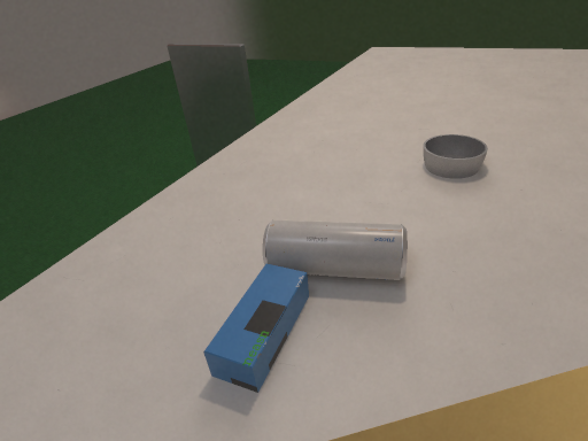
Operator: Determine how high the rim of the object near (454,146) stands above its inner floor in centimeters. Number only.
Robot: 2.8
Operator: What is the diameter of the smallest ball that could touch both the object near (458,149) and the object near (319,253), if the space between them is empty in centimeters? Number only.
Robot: 17.7
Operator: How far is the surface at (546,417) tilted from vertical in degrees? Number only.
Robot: 53
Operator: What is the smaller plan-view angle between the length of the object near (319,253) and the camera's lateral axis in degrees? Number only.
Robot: 11
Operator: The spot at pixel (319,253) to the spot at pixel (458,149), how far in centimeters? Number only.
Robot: 33.3
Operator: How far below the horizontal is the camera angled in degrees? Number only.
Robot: 34
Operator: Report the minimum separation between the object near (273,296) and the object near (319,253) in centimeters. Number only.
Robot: 0.5
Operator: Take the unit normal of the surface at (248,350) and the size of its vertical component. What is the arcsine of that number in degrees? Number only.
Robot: 90
